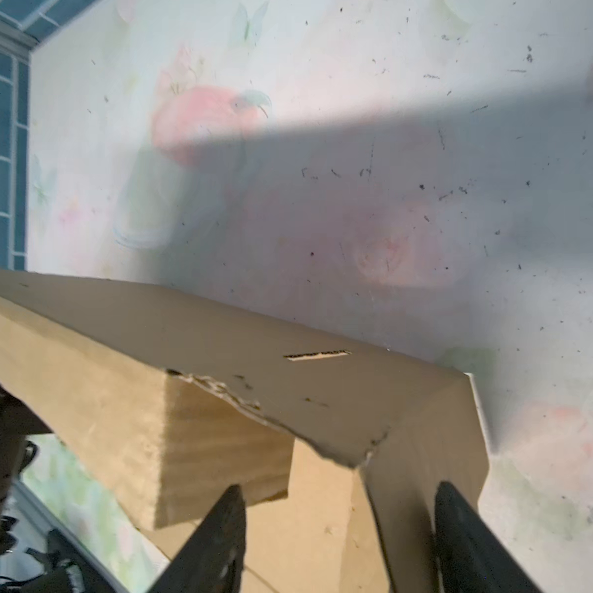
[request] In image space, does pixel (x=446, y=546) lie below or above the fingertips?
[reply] below
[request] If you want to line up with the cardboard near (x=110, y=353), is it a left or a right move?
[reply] left
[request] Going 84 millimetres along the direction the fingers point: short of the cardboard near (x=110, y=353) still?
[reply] nope
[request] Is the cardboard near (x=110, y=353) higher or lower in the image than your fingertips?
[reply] higher
